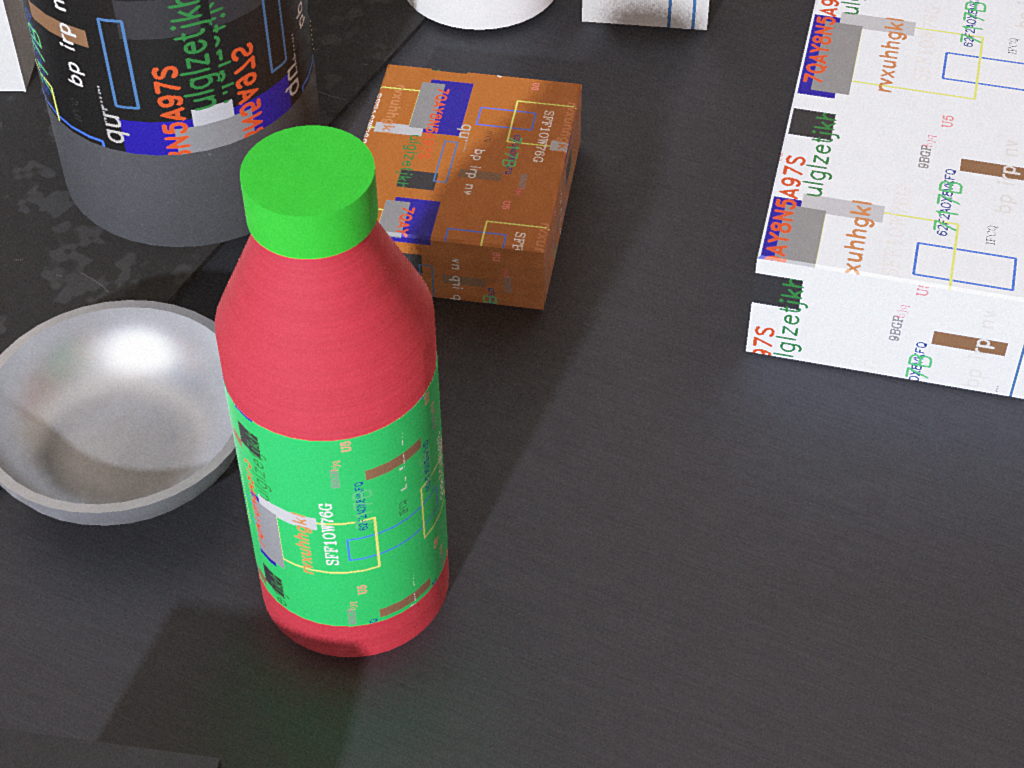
[INFO] distance from camera to the bottle seen at 334,401: 449 millimeters
[INFO] the bottle seen at 334,401 width across: 51 millimeters
[INFO] lens-to-bowl distance: 579 millimeters
[INFO] range to the box seen at 475,178: 615 millimeters
